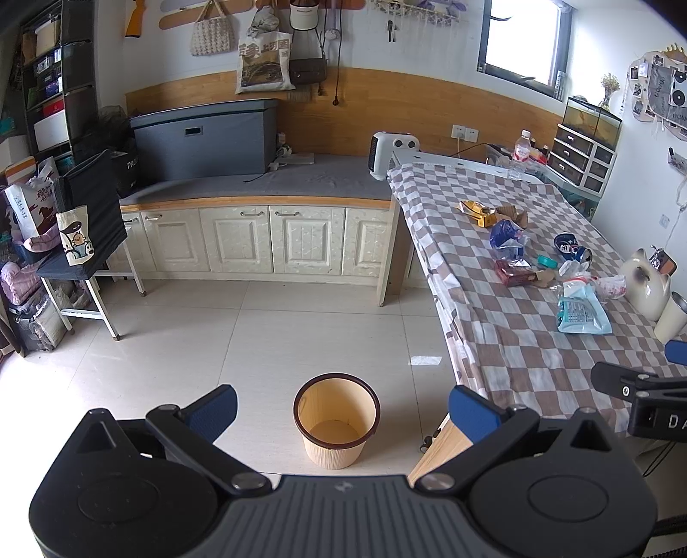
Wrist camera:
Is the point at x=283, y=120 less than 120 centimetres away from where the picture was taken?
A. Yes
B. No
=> B.
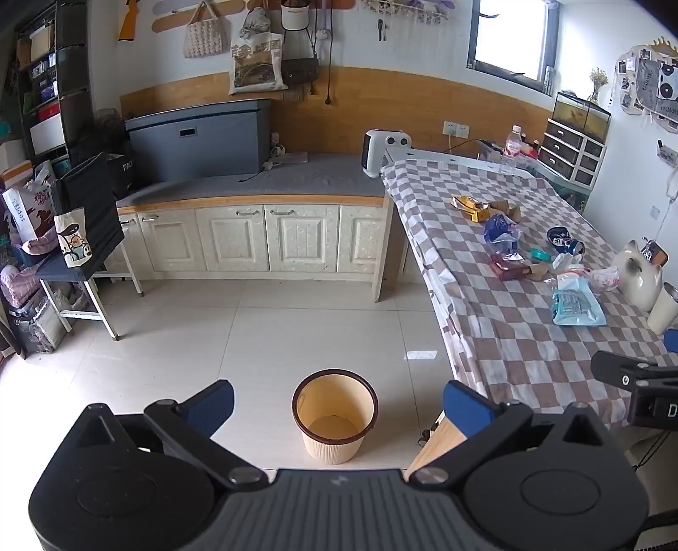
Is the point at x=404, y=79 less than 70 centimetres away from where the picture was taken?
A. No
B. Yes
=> A.
